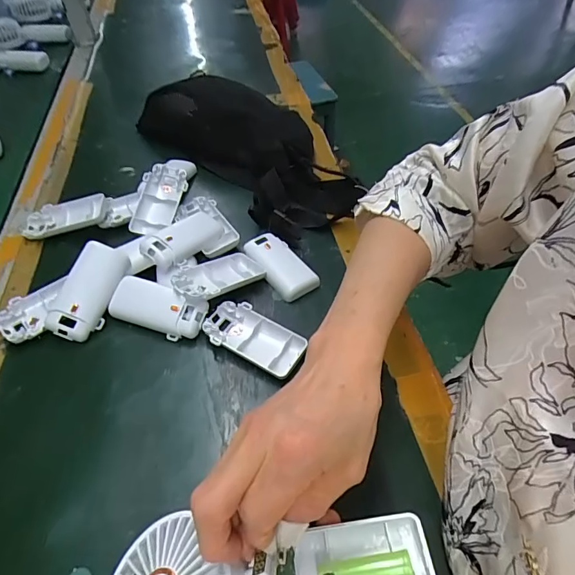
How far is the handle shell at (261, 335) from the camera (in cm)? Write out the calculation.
Edge pixels: (211, 314), (299, 360)
Actual size ≈ 9.3 cm
Size in pixels = sqrt((299 - 211)^2 + (360 - 314)^2) = 99 px
Focal length ≈ 420 px
Distance from the camera = focal length * actual size / size in pixels = 420 * 9.3 / 99 = 39.5 cm
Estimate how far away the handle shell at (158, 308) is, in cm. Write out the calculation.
Edge pixels: (114, 293), (202, 325)
Actual size ≈ 8.9 cm
Size in pixels = sqrt((202 - 114)^2 + (325 - 293)^2) = 94 px
Distance from the camera = focal length * actual size / size in pixels = 420 * 8.9 / 94 = 39.8 cm
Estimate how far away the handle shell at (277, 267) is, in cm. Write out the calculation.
Edge pixels: (255, 238), (306, 294)
Actual size ≈ 8.3 cm
Size in pixels = sqrt((306 - 255)^2 + (294 - 238)^2) = 76 px
Distance from the camera = focal length * actual size / size in pixels = 420 * 8.3 / 76 = 45.9 cm
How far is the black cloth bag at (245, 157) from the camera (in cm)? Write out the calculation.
Edge pixels: (166, 84), (340, 219)
Actual size ≈ 29.7 cm
Size in pixels = sqrt((340 - 166)^2 + (219 - 84)^2) = 220 px
Distance from the camera = focal length * actual size / size in pixels = 420 * 29.7 / 220 = 56.7 cm
